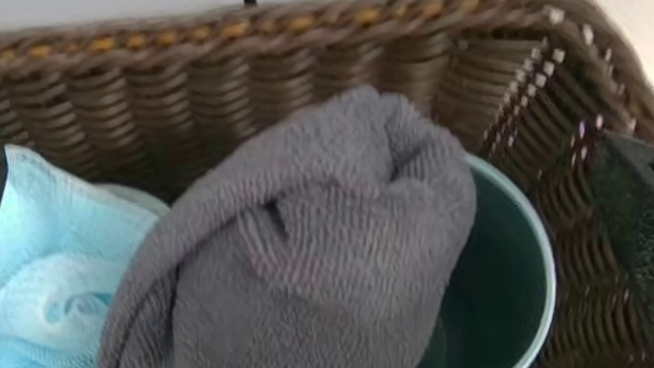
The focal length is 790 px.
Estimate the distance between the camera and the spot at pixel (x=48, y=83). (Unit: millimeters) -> The spot at pixel (x=48, y=83) sits about 250mm away.
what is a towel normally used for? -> It's normally used for drying or wiping things.
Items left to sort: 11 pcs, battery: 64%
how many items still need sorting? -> There are 11 pcs left to sort.
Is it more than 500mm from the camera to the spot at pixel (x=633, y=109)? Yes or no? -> No
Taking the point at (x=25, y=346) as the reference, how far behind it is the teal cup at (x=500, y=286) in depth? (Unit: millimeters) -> Depth difference is 36mm.
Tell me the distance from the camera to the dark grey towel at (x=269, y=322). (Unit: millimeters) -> Looks like 145mm.
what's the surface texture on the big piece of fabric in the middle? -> Ribbed and fuzzy
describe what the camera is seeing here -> A bunched-up grey towel sits in a brown wicker basket, with a teal round container on its right and a light-blue cloth-like item on its left.
